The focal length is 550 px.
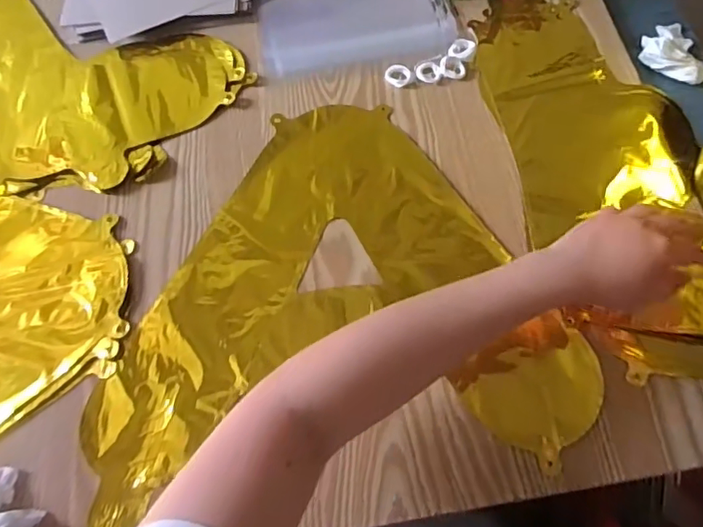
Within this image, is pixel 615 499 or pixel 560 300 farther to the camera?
pixel 615 499

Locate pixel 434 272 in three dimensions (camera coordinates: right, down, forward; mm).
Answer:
(75, 7, 489)

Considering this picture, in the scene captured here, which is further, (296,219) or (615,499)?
(615,499)

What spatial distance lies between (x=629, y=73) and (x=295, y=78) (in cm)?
35.6

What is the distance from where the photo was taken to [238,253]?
0.512 metres

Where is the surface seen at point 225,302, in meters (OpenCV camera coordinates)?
(-0.109, 0.031, 0.499)

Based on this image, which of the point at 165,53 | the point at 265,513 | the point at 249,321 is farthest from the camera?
the point at 165,53

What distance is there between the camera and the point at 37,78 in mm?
605

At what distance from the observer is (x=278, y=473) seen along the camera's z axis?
0.317 m

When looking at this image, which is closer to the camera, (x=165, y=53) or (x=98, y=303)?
(x=98, y=303)

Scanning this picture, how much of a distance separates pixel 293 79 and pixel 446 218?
23.0 centimetres

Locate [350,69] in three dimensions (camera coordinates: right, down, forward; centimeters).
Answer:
(0.0, -21.2, 58.3)

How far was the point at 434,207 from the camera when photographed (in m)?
0.509

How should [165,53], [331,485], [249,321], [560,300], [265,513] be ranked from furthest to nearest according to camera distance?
[165,53] > [249,321] > [331,485] > [560,300] > [265,513]

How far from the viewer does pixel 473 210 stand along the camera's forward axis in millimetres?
503

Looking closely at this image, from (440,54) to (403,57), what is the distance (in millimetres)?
41

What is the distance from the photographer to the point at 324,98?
568mm

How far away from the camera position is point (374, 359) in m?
0.342

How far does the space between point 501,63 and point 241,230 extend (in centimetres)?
32.3

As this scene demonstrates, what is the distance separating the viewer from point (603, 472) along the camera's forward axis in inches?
16.51

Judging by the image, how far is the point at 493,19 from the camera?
0.590 m

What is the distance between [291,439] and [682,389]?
0.320 m

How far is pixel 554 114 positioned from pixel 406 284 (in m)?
0.235
